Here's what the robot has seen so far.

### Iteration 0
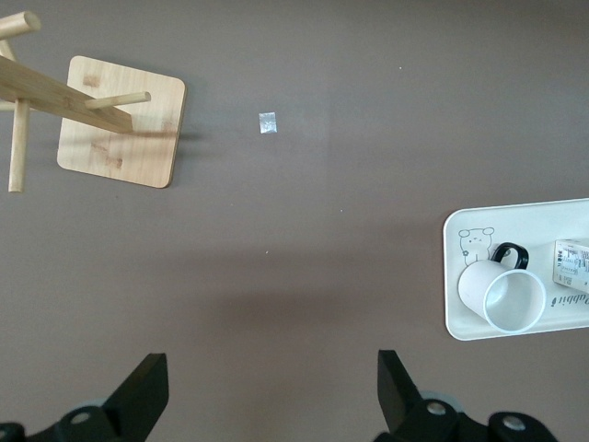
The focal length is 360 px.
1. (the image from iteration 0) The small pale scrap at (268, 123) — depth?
Roughly 52.8 centimeters.
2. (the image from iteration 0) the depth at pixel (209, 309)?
Roughly 55.8 centimeters.

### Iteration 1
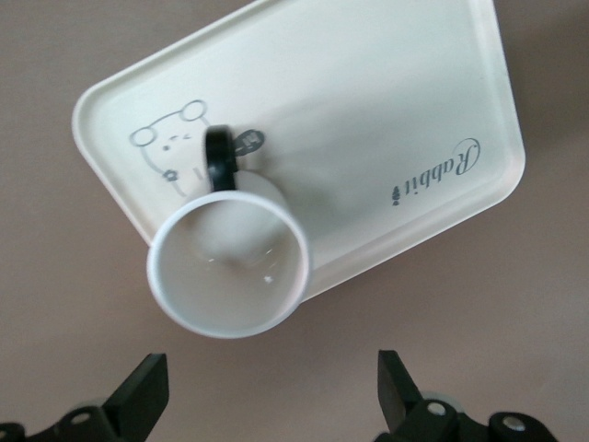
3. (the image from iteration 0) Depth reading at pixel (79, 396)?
Roughly 56.2 centimeters.

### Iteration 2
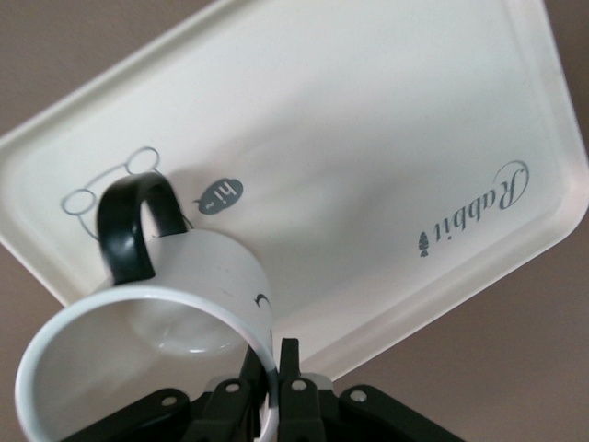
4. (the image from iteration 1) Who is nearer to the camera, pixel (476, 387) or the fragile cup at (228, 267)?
The fragile cup at (228, 267).
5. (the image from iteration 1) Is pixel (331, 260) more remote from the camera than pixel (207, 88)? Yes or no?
Yes.
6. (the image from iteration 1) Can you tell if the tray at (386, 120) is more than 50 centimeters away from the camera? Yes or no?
No.
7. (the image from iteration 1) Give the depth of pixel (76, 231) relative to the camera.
Roughly 27.4 centimeters.
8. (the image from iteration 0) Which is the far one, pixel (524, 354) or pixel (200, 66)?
Pixel (524, 354).
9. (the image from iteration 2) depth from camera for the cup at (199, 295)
Roughly 12.4 centimeters.
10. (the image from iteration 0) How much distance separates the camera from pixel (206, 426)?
Roughly 58.4 centimeters.
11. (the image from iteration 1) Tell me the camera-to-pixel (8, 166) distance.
Roughly 25.1 centimeters.
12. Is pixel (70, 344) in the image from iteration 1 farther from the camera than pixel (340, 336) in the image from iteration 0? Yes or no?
No.
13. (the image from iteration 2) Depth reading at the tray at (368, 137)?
Roughly 20.4 centimeters.
